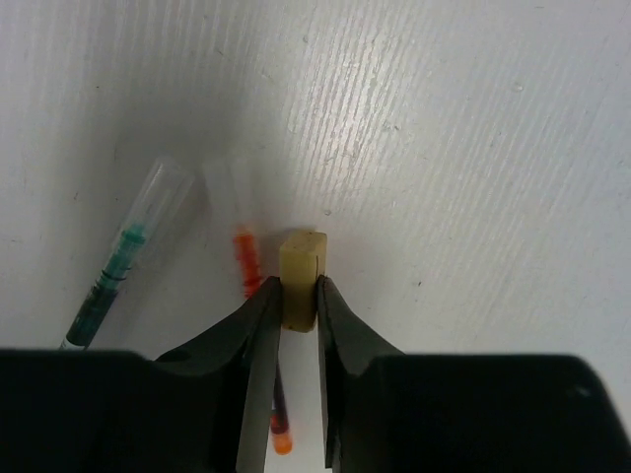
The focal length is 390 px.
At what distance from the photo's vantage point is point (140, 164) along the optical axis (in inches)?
5.61

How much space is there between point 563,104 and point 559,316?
0.333 ft

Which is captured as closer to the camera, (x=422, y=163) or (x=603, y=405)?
(x=603, y=405)

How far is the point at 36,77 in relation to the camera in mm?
130

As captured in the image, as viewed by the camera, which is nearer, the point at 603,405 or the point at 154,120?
the point at 603,405

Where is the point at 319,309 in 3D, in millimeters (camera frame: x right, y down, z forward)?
(1, 21, 121)

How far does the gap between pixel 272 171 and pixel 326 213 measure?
0.090 ft

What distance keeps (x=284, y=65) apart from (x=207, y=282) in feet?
0.295

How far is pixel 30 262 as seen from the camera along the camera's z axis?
0.149 m

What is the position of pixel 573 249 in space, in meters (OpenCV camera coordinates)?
(0.121, 0.003, 0.179)

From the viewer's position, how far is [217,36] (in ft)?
0.436

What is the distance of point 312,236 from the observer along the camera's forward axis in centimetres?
15.0

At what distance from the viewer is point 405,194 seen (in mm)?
160

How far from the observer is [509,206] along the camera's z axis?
16.8 cm

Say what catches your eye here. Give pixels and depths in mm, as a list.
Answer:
- green pen (108,291): 151 mm
- thin red pen (246,261): 157 mm
- small yellowish eraser (302,266): 133 mm

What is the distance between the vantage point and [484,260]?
0.175 meters

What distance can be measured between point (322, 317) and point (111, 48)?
0.376 ft
